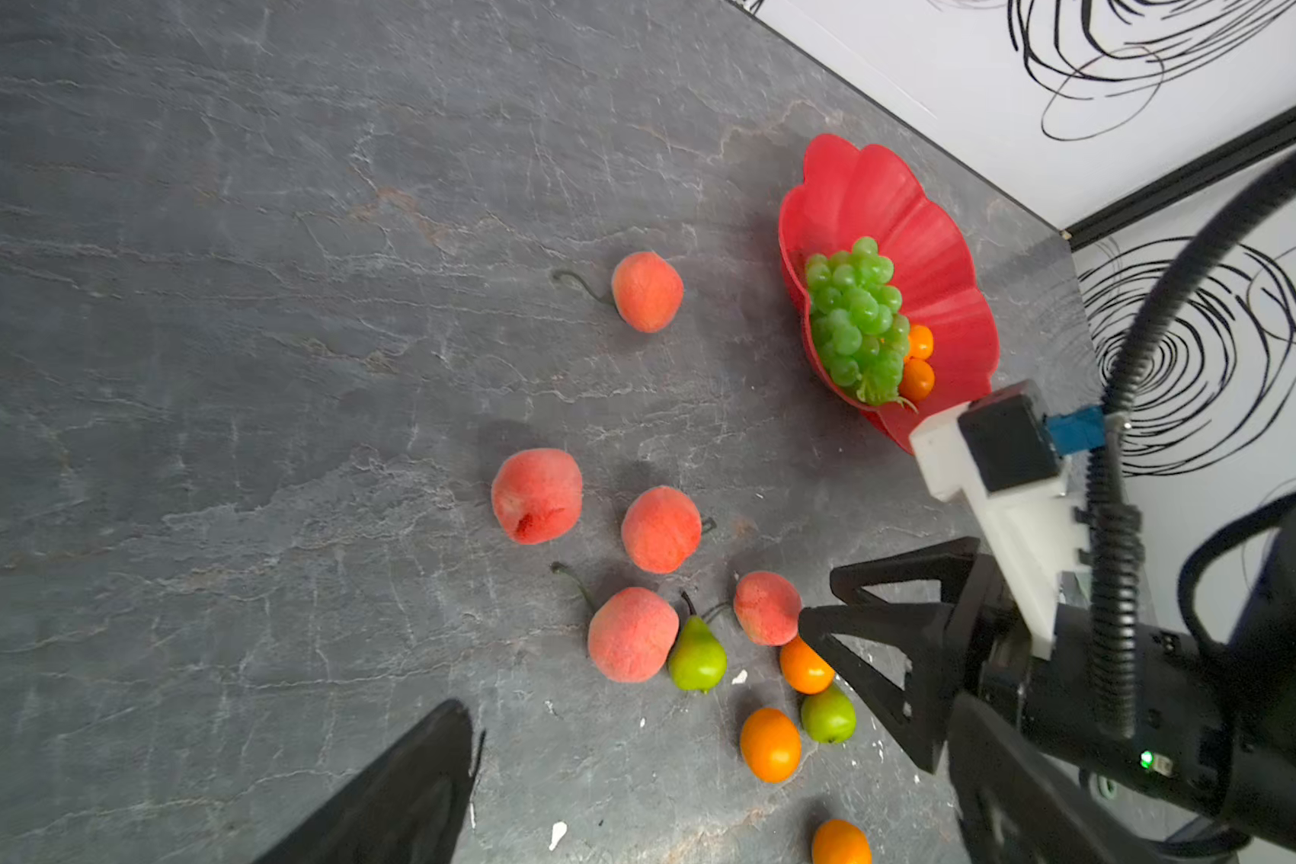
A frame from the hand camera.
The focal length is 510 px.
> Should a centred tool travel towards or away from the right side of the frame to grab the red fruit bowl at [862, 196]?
towards
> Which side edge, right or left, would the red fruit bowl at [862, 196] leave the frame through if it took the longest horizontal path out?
left
